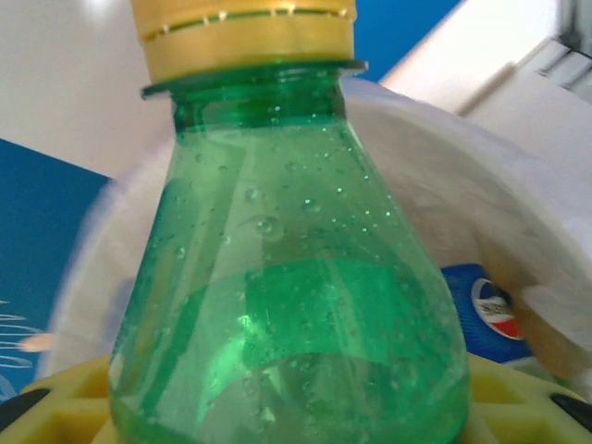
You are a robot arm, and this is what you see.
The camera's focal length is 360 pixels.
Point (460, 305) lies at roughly 145 millimeters from the camera.
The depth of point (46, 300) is 337 millimeters.
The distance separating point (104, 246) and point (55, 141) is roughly 82 millimeters.
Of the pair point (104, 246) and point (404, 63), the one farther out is point (404, 63).
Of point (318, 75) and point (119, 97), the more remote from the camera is point (119, 97).
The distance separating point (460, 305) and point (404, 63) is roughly 253 millimeters.
